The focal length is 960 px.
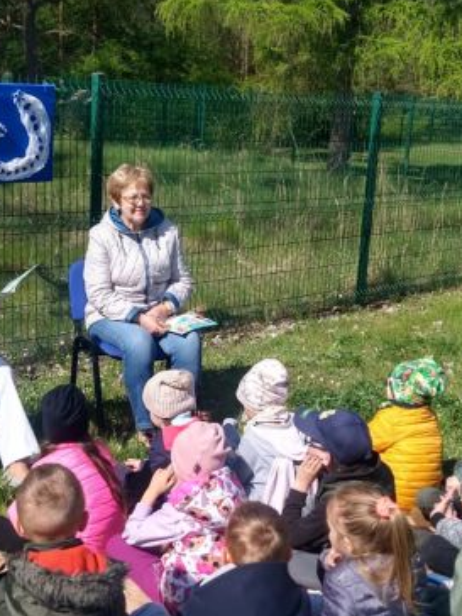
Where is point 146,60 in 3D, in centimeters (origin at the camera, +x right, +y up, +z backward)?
(-250, 731, -2835)

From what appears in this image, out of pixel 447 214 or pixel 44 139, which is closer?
pixel 44 139

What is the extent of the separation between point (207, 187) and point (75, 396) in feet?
12.0

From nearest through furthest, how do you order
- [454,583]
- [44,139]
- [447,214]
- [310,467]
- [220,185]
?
[454,583] < [310,467] < [44,139] < [220,185] < [447,214]

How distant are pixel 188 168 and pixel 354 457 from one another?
3775 millimetres

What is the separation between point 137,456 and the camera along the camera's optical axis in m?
5.52

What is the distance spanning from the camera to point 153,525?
414cm

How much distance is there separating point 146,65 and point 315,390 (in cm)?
2335

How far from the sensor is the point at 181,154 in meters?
7.32

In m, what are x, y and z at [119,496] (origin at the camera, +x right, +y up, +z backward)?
(-0.49, -0.82, -4.15)

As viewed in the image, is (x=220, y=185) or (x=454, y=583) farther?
(x=220, y=185)

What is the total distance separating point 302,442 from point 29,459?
4.49ft

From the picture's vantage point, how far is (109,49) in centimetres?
2762

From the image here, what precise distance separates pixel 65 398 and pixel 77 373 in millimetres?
2086

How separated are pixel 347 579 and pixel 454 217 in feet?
25.3

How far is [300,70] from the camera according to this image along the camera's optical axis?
18.4 meters

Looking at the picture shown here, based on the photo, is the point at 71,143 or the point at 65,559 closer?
the point at 65,559

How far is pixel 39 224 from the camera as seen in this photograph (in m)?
6.52

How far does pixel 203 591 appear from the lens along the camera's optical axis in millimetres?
3075

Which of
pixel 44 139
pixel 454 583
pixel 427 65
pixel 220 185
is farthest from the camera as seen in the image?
pixel 427 65

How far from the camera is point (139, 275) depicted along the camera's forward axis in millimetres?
5777

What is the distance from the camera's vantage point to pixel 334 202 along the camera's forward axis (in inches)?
351

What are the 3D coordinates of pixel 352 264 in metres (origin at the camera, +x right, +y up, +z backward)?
(1.19, 0.42, -9.38)
